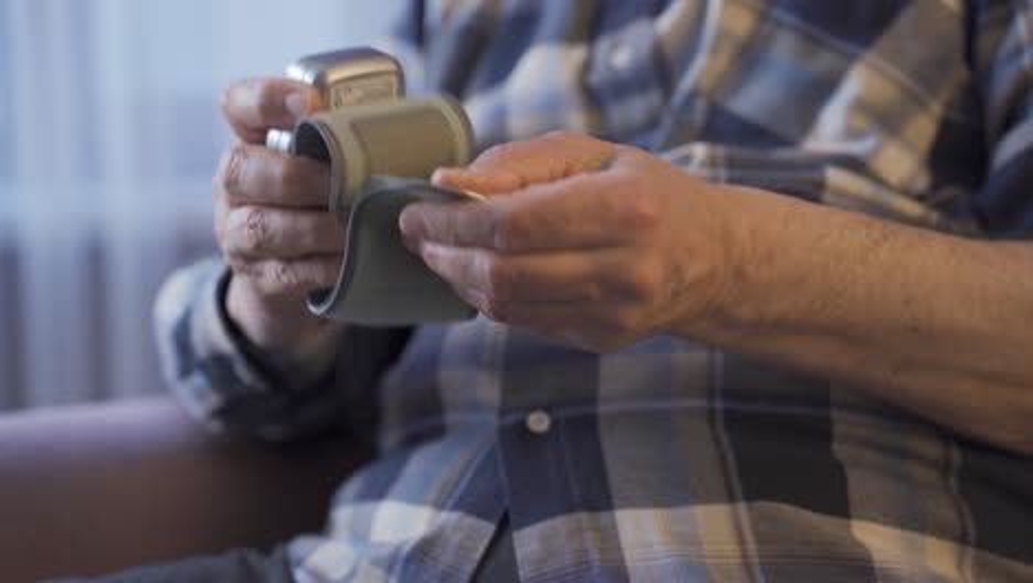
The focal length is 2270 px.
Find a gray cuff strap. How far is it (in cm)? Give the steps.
Position in the image: (389, 263)
Edges: (380, 323), (400, 179)
Apparent span = √((400 - 380)² + (323 - 179)²) = 145 px
True span ≈ 6.6 cm
Depth = focal length × true span / apparent span = 2270 × 6.6 / 145 = 103.3 cm
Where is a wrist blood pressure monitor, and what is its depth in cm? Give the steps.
Position in the image: (378, 182)
Edges: (360, 49), (398, 323)
Apparent span = √((398 - 360)² + (323 - 49)²) = 277 px
True span ≈ 12.7 cm
Depth = focal length × true span / apparent span = 2270 × 12.7 / 277 = 104.1 cm
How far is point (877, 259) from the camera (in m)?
1.101
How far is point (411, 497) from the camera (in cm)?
126.2
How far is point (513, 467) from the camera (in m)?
1.213
